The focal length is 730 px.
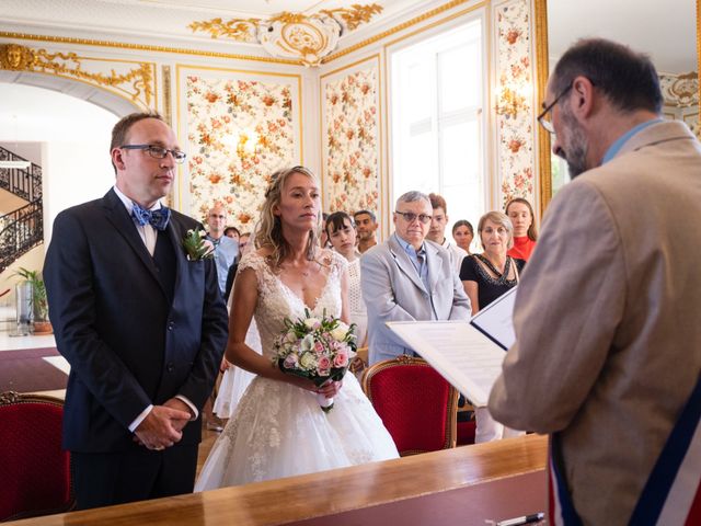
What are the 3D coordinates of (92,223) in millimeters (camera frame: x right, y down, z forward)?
(-739, -114, 2088)

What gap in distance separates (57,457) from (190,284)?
1.99 feet

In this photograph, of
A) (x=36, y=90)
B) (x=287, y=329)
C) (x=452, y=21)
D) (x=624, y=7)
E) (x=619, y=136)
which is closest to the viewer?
(x=619, y=136)

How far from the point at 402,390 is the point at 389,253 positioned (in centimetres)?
123

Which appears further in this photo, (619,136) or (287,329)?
(287,329)

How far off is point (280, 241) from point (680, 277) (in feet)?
6.45

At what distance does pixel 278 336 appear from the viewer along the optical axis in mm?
2561

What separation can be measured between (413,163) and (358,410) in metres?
5.99

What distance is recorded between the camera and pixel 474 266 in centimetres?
425

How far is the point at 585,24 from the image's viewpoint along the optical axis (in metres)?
5.72

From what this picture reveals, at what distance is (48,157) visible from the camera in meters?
17.8

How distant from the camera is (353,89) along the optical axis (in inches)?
343

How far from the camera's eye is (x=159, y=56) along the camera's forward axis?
8570 mm

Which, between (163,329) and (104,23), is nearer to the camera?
(163,329)

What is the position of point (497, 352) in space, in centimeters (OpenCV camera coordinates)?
(30, 18, 151)

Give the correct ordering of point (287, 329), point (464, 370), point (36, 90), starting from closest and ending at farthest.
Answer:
point (464, 370) → point (287, 329) → point (36, 90)

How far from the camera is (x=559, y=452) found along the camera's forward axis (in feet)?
3.62

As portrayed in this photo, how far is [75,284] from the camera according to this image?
2.01 metres

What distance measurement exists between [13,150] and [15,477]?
59.7 feet

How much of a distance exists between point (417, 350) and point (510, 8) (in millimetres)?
5696

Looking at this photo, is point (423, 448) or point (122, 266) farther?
point (423, 448)

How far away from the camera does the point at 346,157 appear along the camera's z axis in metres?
8.96

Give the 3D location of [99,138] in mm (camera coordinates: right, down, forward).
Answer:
(-6119, -3026, 17750)
